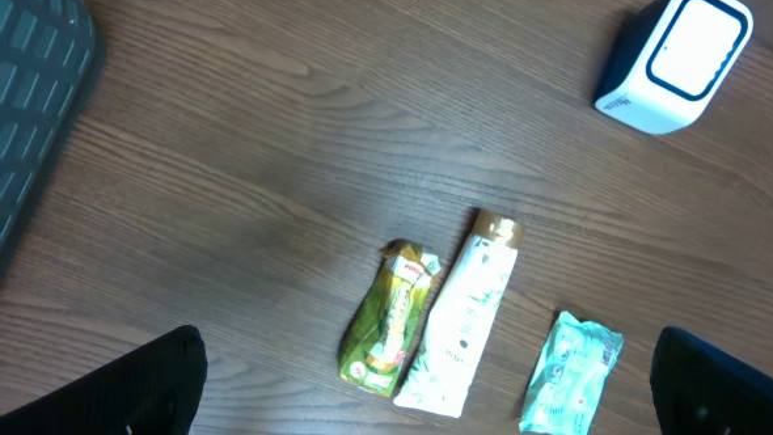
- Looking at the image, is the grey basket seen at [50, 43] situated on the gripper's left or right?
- From what I can see, left.
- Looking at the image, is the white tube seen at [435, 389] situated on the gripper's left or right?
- From what I can see, right.
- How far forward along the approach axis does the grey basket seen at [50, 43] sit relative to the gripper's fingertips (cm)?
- Looks like 24.2 cm.
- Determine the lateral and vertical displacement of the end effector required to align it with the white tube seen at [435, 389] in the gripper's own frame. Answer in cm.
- The alignment correction needed for the white tube seen at [435, 389] in the gripper's own frame is 1.4 cm to the right and 27.5 cm down.
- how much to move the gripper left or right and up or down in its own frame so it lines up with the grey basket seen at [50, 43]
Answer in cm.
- Shift 26.0 cm to the left and 4.1 cm up.
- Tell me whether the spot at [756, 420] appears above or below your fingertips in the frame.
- The spot at [756, 420] appears below the fingertips in the frame.
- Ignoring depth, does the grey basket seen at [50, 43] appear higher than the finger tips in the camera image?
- Yes.
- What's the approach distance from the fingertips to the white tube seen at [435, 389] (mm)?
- Approximately 219 mm.
